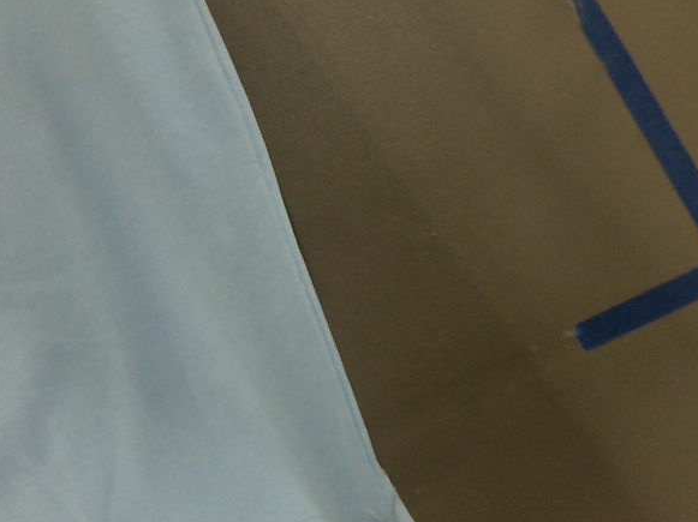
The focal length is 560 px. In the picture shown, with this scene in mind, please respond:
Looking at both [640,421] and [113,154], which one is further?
[113,154]

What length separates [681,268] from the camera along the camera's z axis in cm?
19.2

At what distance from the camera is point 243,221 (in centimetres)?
20.9

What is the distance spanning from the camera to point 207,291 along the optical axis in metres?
0.206

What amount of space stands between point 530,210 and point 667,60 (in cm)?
7.3

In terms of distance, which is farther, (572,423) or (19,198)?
(19,198)

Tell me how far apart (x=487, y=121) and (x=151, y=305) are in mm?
142

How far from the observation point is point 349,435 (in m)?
0.193

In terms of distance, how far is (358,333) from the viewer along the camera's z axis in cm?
20.2

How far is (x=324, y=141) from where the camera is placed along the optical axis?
0.212 meters

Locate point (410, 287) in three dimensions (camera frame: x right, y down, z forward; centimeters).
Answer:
(2.2, 1.0, 20.2)

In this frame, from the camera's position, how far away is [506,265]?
0.654 feet

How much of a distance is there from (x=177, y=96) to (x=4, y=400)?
5.27 inches

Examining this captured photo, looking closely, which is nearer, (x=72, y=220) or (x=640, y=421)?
(x=640, y=421)

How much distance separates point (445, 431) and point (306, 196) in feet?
0.325

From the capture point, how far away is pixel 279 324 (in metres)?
0.202

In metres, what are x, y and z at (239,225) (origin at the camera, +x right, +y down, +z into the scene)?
(-0.041, -0.014, 0.209)

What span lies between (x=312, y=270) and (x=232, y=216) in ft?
0.121

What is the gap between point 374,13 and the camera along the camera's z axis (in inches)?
8.52

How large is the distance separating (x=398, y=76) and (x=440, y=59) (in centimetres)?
1.7

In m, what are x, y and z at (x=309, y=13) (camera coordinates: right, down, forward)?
(-0.016, -0.098, 0.220)
